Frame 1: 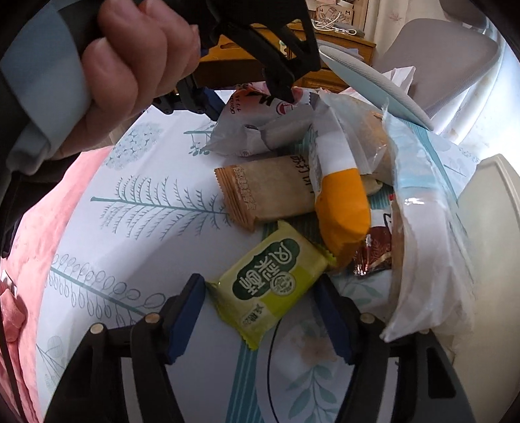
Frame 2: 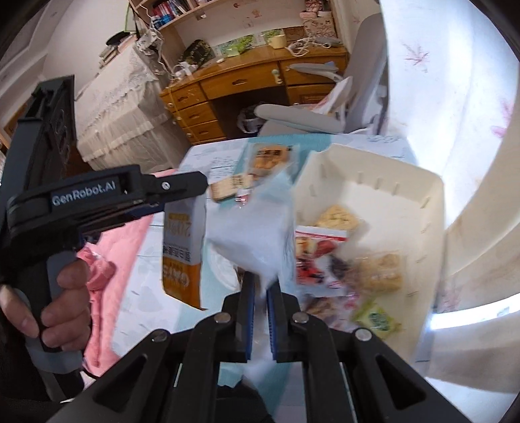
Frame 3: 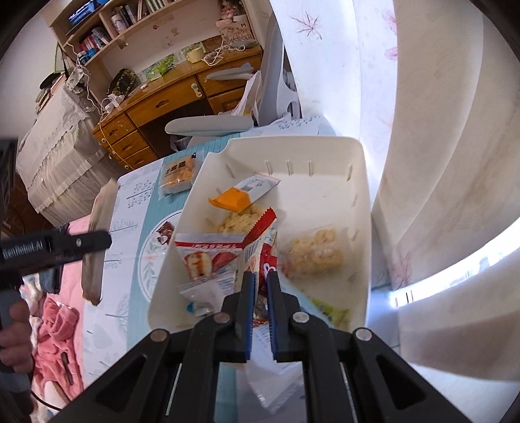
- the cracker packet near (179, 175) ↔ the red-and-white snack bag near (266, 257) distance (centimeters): 34.2
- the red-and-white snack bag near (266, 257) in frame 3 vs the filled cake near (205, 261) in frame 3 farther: filled cake
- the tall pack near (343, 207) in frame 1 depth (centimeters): 9.3
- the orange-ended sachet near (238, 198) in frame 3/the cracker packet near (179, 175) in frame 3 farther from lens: cracker packet
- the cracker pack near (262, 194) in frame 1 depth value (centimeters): 14.4
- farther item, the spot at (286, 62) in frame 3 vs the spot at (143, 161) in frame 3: spot at (143, 161) in frame 3
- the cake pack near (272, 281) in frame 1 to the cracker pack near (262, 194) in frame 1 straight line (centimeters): 6.2
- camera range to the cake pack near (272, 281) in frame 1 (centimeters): 10.7
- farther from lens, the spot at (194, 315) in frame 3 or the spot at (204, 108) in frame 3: spot at (204, 108) in frame 3
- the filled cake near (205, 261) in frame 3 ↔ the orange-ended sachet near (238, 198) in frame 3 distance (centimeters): 10.9
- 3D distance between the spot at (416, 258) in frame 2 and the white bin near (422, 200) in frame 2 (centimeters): 11.5
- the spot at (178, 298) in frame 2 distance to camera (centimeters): 15.7
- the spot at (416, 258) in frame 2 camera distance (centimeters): 26.8
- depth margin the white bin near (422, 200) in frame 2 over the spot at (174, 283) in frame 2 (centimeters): 14.1
